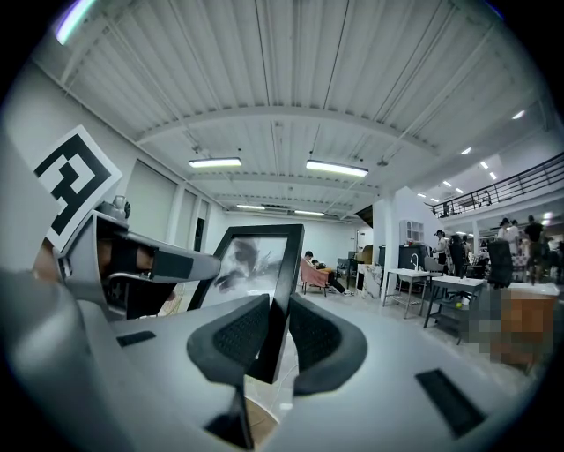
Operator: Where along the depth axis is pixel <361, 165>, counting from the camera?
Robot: Close to 236cm.
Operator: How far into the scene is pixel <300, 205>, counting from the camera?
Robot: The depth is 465cm.
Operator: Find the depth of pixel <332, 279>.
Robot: I'd say 300cm.
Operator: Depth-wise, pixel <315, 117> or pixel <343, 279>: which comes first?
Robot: Pixel <315, 117> is nearer the lens.
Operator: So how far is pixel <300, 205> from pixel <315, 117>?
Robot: I'd say 339cm.
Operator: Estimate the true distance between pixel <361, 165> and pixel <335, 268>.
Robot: It's about 354cm.
